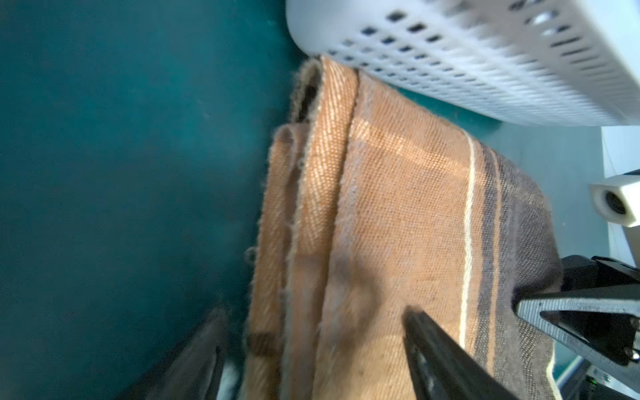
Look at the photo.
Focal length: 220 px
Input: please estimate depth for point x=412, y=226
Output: around 0.110 m
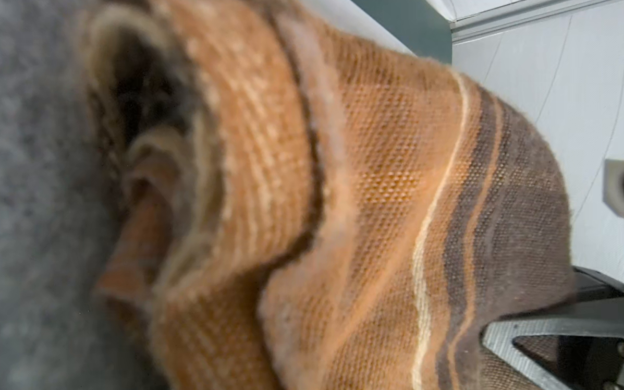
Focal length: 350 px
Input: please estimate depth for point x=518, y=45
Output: around 0.623 m
